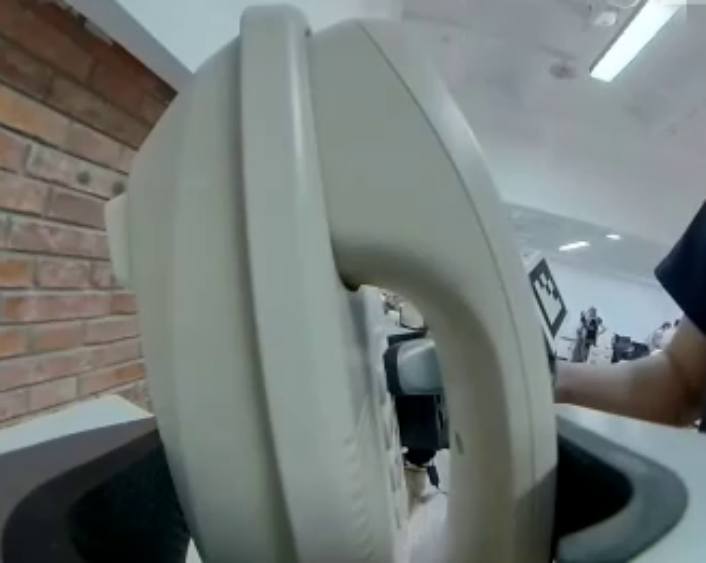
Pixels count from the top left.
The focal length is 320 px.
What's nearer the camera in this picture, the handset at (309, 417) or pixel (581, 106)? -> The handset at (309, 417) is closer.
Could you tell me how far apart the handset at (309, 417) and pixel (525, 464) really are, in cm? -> Looks like 5.4 cm.
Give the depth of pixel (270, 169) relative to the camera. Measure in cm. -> It's about 6.6 cm away.
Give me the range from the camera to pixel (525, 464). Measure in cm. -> About 7.0 cm from the camera.
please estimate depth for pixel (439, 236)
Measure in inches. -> I'd estimate 2.6 in.
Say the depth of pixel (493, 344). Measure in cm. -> Close to 6.8 cm.
